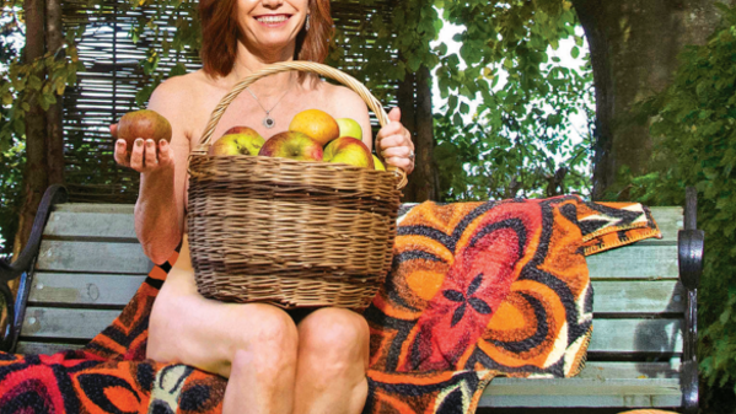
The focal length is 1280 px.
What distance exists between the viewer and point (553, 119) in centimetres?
1089

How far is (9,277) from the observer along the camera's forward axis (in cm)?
389

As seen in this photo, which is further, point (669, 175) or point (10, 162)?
point (10, 162)

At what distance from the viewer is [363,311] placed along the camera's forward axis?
310 centimetres

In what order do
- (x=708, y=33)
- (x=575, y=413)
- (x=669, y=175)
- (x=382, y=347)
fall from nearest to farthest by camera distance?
(x=575, y=413)
(x=382, y=347)
(x=669, y=175)
(x=708, y=33)

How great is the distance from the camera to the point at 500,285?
3.52 m

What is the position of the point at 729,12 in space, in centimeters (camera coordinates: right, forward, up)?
(125, 453, 67)

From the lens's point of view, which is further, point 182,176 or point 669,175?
point 669,175

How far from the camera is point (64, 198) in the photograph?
4303mm

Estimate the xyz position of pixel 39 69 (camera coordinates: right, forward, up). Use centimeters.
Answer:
(-162, 629, 68)

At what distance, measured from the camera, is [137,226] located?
131 inches

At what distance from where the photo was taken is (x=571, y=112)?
36.5 feet

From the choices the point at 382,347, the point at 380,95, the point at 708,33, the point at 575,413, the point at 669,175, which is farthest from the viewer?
the point at 380,95

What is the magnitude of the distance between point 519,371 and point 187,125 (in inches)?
42.3

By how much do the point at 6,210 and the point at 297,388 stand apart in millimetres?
4768

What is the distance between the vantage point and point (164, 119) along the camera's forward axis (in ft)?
9.69

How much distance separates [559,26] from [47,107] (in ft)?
9.87

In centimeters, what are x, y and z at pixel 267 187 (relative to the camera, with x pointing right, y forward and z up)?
(-21, 272, 4)

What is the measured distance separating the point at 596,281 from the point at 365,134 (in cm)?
82

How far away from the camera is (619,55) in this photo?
235 inches

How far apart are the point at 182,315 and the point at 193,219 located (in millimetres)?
256

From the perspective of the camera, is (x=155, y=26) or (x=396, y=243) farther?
(x=155, y=26)

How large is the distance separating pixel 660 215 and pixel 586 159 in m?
7.27
